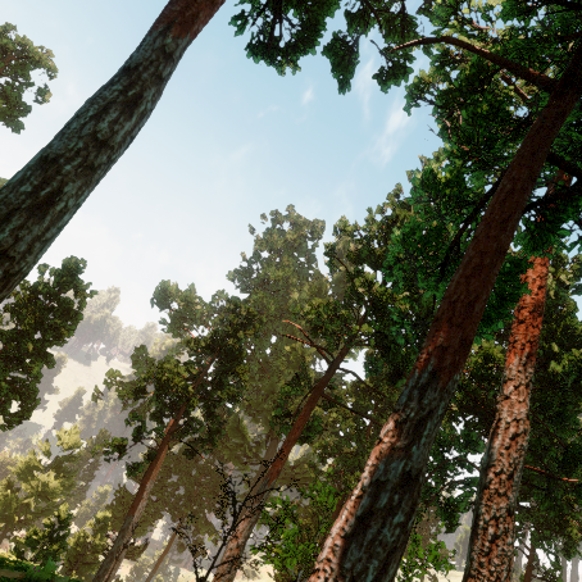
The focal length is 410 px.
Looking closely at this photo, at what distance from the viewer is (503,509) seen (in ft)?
30.3

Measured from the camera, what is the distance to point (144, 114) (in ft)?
26.7

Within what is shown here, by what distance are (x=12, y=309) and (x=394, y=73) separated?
1220 inches

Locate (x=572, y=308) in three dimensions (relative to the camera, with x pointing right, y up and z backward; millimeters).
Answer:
(20457, -1284, -28133)

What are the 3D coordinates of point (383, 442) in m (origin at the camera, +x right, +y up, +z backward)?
(0.81, -1.31, -3.44)

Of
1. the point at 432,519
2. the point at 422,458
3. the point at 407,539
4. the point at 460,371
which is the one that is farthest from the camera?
the point at 432,519

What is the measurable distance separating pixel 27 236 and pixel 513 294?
7939 millimetres

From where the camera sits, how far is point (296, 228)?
68717 mm

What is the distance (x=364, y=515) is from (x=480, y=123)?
26.8 ft

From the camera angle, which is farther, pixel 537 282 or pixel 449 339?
pixel 537 282

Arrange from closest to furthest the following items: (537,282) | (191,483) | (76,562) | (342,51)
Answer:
(537,282) → (342,51) → (76,562) → (191,483)

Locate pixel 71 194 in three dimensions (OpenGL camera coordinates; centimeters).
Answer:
(-356, 157, -710)

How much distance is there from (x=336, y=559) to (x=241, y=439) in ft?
178

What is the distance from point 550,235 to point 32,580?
47.0ft

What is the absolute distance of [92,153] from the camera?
729 cm

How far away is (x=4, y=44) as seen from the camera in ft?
144

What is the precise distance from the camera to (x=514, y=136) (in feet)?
30.4

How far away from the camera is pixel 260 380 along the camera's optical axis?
5933cm

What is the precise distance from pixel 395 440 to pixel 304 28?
2029 centimetres

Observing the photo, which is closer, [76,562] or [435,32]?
[435,32]

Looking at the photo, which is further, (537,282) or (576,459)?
(576,459)

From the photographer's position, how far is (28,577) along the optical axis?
10.7 meters

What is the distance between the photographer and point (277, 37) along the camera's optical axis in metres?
19.8
